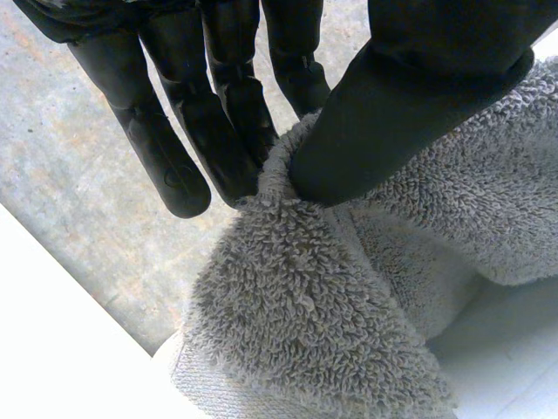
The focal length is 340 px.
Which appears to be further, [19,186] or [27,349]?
[19,186]

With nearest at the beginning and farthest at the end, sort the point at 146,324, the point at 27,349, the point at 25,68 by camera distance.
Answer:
the point at 27,349
the point at 25,68
the point at 146,324

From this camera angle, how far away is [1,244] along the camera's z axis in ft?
1.925

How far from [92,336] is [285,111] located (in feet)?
1.800

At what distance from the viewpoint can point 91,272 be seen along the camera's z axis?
665 mm

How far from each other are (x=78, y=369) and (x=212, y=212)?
1.127 ft

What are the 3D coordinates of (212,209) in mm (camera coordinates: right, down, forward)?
(-137, -7, 697)

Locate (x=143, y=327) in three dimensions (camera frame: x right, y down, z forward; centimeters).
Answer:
(-28.0, 23.7, 70.0)

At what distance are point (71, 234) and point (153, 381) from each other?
31.4cm

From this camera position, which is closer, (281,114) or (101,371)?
(101,371)

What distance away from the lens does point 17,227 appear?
24.31 inches

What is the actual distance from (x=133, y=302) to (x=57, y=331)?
163 millimetres

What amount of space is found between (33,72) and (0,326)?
42.7 cm

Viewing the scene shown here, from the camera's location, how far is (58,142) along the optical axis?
2.039 ft

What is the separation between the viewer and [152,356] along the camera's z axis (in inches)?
27.59

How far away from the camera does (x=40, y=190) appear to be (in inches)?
24.66

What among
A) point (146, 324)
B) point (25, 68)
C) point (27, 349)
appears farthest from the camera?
point (146, 324)

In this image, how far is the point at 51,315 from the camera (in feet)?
1.852

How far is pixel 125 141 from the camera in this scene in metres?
0.644

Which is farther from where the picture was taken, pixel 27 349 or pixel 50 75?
pixel 50 75

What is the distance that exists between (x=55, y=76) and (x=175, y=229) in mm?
346

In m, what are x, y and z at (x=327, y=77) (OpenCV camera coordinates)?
(0.098, -0.280, 0.707)

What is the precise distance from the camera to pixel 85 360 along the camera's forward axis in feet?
1.724
